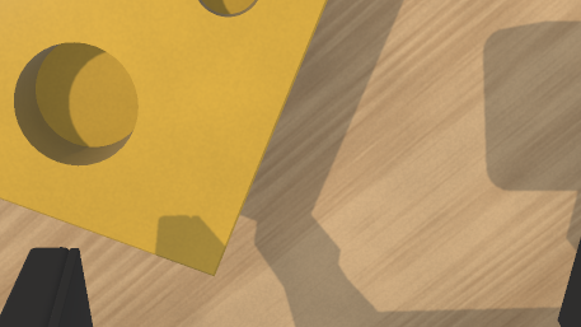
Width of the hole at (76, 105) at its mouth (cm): 2.5 centimeters
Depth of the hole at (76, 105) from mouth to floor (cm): 1.8 centimeters
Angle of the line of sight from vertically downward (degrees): 15°
